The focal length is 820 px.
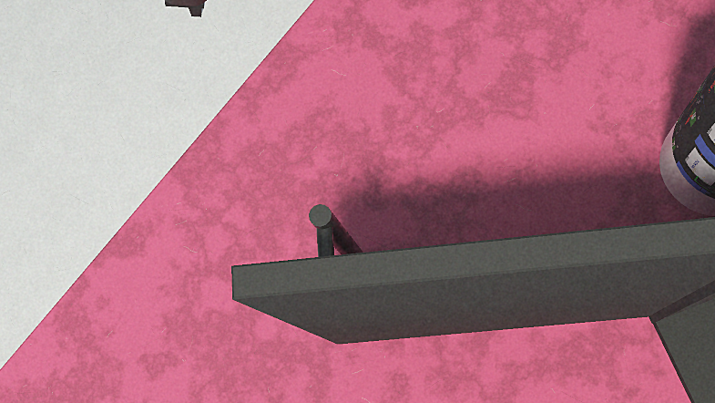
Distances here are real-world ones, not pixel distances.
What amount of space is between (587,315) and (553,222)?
0.09 m

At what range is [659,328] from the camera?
535 mm

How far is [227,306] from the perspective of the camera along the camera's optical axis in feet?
1.94

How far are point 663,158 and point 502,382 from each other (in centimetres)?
18.9

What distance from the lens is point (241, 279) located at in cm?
33.3

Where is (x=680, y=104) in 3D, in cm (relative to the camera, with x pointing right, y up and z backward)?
(22.9, 6.9, -57.9)

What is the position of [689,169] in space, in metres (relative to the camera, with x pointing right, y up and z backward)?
(0.208, 0.020, -0.511)

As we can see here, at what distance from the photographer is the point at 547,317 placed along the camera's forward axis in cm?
49.9

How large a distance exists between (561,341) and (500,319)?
0.280 ft

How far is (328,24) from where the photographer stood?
24.99 inches

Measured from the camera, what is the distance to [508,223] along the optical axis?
1.891 feet

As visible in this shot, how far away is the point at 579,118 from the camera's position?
1.926 feet

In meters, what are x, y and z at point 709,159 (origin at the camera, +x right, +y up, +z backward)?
(0.206, 0.025, -0.475)

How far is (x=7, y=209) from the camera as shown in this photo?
1.58 metres

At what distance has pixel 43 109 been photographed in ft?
5.33

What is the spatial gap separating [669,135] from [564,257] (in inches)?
10.97
